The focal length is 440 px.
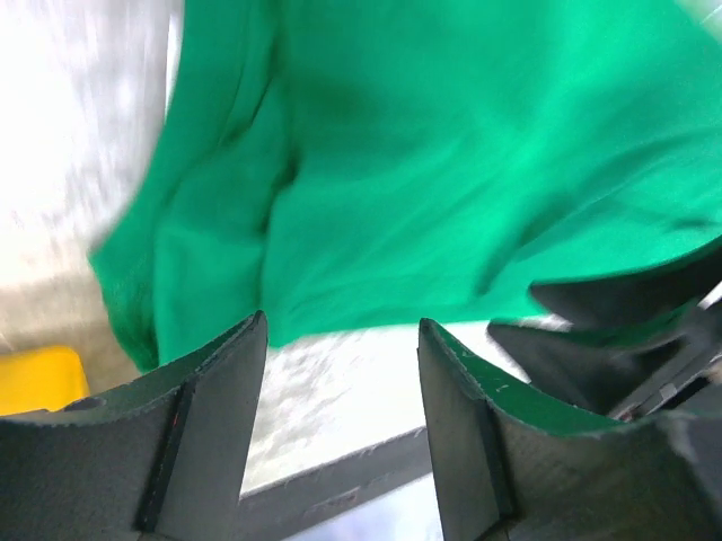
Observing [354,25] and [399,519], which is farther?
[399,519]

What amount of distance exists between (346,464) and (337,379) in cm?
14.4

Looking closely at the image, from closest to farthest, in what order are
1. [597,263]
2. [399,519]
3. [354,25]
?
[354,25], [597,263], [399,519]

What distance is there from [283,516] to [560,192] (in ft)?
1.226

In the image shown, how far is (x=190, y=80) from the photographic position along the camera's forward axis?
0.149m

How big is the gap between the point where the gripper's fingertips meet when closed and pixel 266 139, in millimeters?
79

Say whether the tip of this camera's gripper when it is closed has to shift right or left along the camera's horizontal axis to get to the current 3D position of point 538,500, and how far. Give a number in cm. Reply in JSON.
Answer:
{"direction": "right", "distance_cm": 2.9}

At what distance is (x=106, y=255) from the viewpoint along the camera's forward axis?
17.6 cm

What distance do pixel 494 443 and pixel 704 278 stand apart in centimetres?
20.7

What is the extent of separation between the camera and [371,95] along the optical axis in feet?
0.586

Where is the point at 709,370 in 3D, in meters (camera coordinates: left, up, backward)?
(-0.134, -0.037, -0.168)

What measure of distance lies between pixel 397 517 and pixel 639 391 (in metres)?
0.492

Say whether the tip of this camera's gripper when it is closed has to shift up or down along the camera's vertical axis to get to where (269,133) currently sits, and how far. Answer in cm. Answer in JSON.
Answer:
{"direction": "up", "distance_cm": 7.1}

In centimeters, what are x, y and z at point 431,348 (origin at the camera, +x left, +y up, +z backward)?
(-2.0, -2.1, -12.4)

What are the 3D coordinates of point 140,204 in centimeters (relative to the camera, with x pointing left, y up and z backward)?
(8.4, 2.7, -16.9)

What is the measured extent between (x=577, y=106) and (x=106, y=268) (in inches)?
9.73

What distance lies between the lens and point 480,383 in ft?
0.293

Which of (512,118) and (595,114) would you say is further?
(595,114)

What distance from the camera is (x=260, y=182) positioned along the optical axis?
0.180 meters

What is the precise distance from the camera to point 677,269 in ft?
0.717

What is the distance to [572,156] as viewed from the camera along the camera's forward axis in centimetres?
26.5

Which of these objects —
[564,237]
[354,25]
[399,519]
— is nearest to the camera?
[354,25]

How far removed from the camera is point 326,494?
16.88 inches

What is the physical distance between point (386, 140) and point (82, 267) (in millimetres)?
138

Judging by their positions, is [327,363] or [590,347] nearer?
[590,347]

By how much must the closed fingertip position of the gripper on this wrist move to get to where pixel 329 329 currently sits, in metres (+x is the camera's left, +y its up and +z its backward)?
(0.012, -0.016, -0.116)

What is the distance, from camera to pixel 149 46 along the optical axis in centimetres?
14.0
